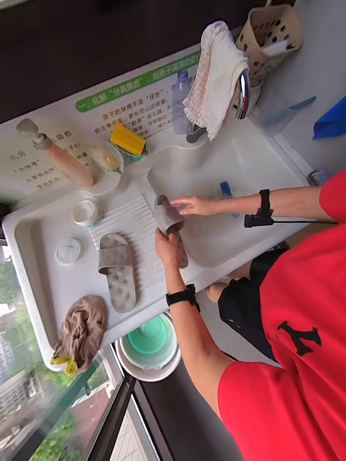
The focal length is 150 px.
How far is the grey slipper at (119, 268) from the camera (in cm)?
49.8
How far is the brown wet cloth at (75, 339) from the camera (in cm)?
47.6
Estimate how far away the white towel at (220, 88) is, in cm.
39.0
